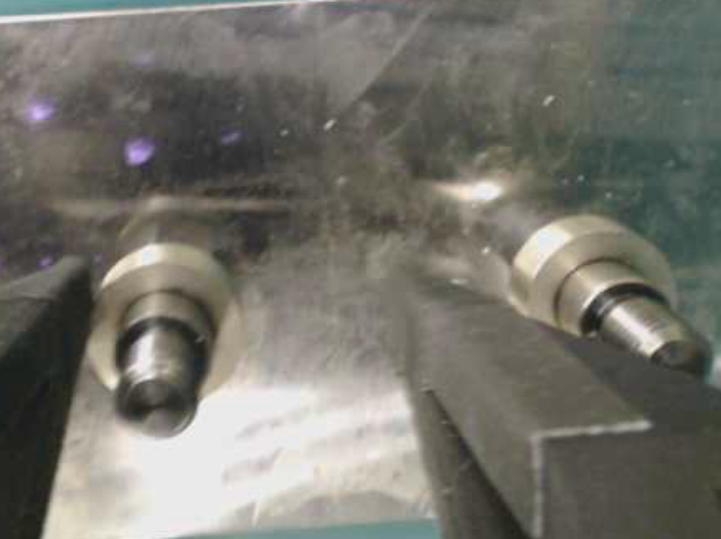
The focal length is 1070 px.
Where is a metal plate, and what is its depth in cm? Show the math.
Position in the image: (342, 129)
Endpoints: (316, 0), (347, 522)
Apparent span = √((347 − 316)² + (522 − 0)²) = 523 px
Real span ≈ 9.8 cm
Depth = focal length × real span ÷ apparent span = 1070 × 9.8 ÷ 523 = 20.0 cm
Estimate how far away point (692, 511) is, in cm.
7.9
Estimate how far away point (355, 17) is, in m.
0.183
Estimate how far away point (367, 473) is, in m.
0.206
